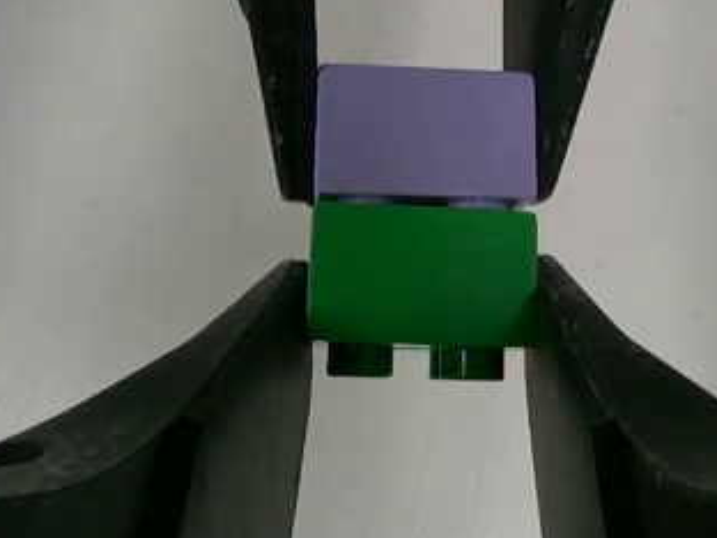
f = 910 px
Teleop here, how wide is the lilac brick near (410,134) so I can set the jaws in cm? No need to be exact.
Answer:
Probably around 2 cm.
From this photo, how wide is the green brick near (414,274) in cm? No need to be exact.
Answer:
Maybe 2 cm.
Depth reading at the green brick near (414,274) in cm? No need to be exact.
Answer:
The camera is 13 cm from the green brick near (414,274).
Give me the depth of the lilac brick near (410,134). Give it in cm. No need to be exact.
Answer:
That's 13 cm.
